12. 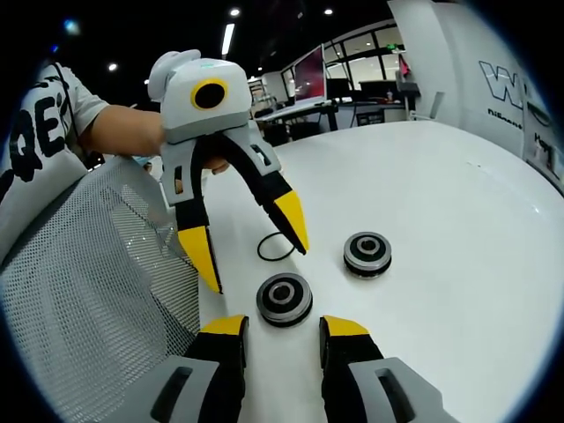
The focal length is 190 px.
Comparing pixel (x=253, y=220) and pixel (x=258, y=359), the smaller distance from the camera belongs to pixel (x=258, y=359).
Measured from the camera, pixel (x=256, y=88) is 163 inches away.
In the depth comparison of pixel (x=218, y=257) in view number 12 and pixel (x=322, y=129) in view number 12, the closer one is pixel (x=218, y=257) in view number 12.
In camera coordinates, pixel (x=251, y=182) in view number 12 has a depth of 6 inches.
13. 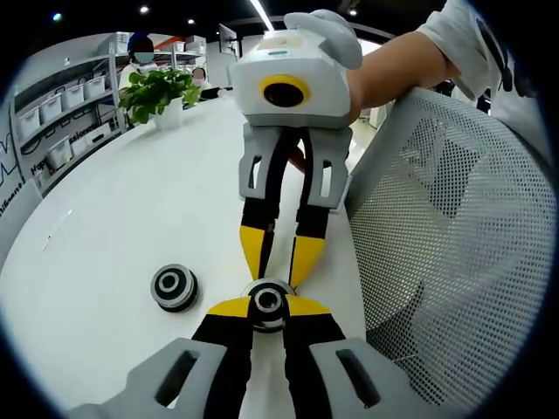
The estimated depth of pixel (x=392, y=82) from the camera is 6 inches.
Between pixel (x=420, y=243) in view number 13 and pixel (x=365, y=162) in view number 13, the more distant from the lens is pixel (x=365, y=162) in view number 13.
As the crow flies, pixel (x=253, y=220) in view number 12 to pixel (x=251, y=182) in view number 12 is 4 inches.
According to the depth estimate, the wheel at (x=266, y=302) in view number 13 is 5 inches from the camera.
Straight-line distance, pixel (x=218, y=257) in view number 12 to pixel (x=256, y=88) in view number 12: 218 inches.
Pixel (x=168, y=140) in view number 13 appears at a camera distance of 19 inches.
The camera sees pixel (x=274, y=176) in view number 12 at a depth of 6 inches.
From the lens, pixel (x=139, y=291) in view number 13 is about 5 inches away.
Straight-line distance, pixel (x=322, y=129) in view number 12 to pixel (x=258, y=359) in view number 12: 100 inches.
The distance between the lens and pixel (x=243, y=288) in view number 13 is 6 inches.
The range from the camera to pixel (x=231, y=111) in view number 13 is 31 inches.
